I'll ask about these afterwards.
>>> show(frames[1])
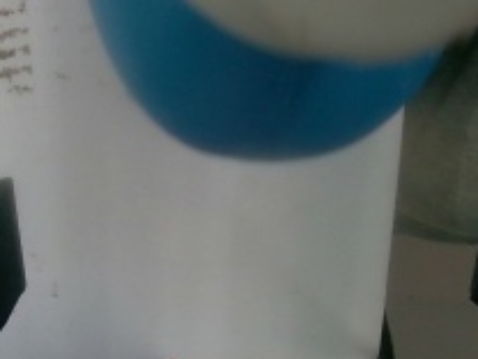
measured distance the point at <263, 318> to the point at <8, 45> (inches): 9.4
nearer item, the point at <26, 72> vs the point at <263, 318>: point at <26, 72>
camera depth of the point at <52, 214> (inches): 12.3
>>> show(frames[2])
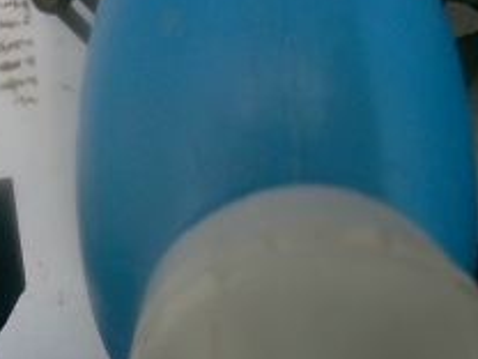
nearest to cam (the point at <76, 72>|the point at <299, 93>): point at <299, 93>
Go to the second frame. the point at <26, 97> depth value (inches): 11.4
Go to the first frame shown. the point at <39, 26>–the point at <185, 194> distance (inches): 5.2
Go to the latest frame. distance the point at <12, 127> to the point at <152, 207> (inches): 9.9
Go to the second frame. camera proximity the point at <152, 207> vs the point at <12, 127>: point at <152, 207>
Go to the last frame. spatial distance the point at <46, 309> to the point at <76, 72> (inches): 6.4
